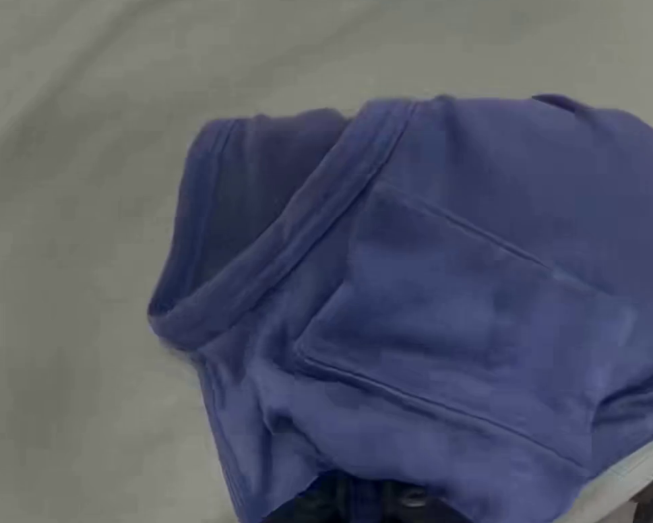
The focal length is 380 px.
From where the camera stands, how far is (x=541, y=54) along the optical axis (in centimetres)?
18.0

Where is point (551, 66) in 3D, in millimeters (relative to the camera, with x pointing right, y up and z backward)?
(125, 117, -179)

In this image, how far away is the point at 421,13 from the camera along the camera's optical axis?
0.587ft

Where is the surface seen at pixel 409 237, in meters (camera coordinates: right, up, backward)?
(0.021, 0.006, -0.096)

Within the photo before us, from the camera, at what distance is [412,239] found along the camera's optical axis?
9.5 cm

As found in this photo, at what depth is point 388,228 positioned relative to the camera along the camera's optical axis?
0.096m

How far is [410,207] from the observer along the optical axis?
9.6cm

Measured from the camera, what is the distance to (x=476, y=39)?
177 millimetres

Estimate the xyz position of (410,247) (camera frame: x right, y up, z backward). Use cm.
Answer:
(2.1, 0.4, -9.5)

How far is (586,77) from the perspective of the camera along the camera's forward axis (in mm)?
183

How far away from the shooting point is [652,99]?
0.194m

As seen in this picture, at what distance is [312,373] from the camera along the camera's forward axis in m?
0.092
